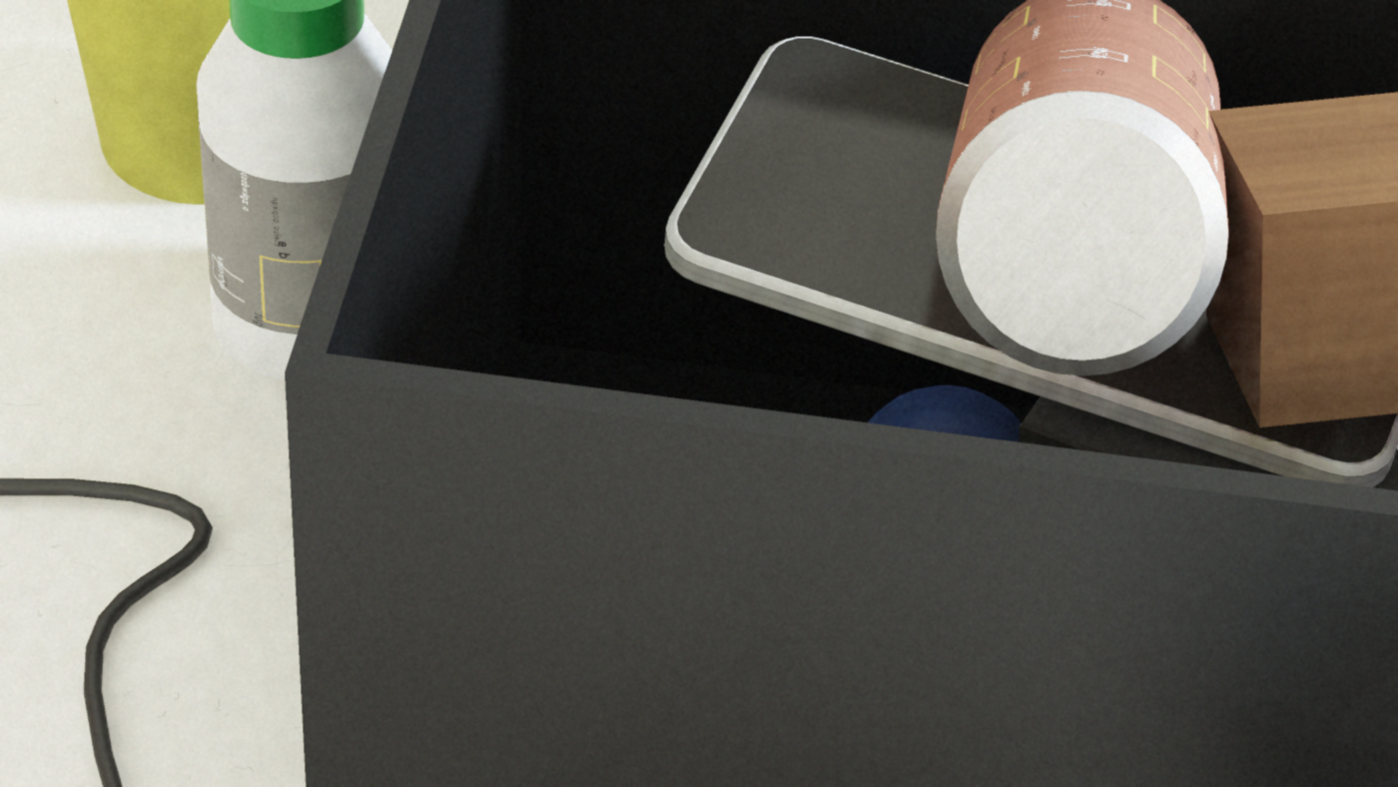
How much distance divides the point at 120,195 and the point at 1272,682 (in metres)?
0.383

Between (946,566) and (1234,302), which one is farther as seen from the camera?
(1234,302)

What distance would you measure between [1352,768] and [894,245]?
150mm

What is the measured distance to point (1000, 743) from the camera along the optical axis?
0.779m

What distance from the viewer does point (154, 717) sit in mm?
911

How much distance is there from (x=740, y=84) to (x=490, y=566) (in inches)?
7.83

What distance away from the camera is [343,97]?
0.940 meters

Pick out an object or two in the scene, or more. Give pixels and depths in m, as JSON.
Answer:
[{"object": "can", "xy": [1085, 186], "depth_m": 0.767}]

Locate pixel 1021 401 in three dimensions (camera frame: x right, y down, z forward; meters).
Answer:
(0.075, 0.002, 0.985)

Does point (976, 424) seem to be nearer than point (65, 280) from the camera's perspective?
Yes

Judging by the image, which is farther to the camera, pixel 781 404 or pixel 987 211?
pixel 781 404

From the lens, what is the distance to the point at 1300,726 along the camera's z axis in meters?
0.763

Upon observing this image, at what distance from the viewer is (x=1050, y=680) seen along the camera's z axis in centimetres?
76.5

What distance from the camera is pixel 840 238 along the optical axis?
2.790 feet

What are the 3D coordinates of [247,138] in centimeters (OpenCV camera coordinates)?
(-10.0, -5.7, 94.1)

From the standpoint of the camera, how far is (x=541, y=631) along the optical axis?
777 mm

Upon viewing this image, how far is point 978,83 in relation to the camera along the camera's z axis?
840mm

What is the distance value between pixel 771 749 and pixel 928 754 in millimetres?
29
